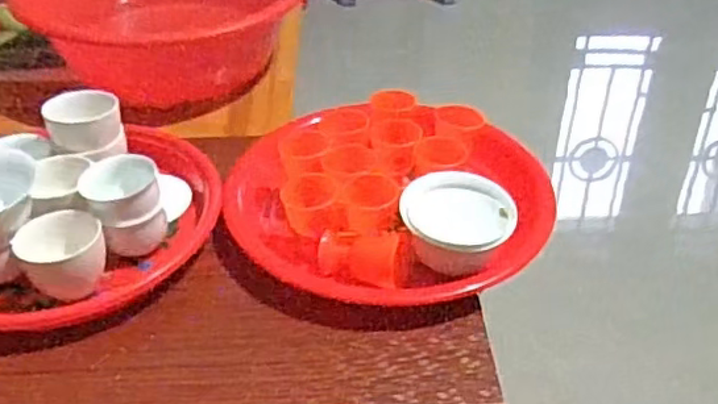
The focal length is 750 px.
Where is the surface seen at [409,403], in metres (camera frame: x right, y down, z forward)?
(0.032, 0.127, 0.474)

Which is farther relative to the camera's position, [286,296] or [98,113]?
[98,113]

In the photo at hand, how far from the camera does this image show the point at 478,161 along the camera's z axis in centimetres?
61.7

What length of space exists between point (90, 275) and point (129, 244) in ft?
0.13

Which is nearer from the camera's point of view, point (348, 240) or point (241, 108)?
point (348, 240)

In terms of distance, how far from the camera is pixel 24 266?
52.2 cm

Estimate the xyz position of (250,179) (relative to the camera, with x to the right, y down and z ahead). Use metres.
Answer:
(-0.088, -0.018, 0.614)

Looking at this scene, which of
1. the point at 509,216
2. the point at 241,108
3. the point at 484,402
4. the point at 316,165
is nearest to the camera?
the point at 484,402

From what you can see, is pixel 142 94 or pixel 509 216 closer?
pixel 509 216

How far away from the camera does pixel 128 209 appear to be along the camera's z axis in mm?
552

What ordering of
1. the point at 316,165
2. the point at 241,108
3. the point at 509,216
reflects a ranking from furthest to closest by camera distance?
the point at 241,108, the point at 316,165, the point at 509,216

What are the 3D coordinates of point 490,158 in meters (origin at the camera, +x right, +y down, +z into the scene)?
(0.109, -0.036, 0.617)

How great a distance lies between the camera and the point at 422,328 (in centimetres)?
52.4

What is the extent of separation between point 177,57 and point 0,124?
0.20m

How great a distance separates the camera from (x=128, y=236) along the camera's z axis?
0.56 metres

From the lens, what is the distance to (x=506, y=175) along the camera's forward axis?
0.61 meters

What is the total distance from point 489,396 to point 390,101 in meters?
0.28

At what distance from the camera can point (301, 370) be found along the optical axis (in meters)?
0.50

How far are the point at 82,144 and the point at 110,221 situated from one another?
95 mm

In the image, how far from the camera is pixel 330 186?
1.888 feet

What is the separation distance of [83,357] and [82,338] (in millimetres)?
19

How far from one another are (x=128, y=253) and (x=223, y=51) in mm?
382

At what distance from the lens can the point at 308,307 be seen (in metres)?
0.55
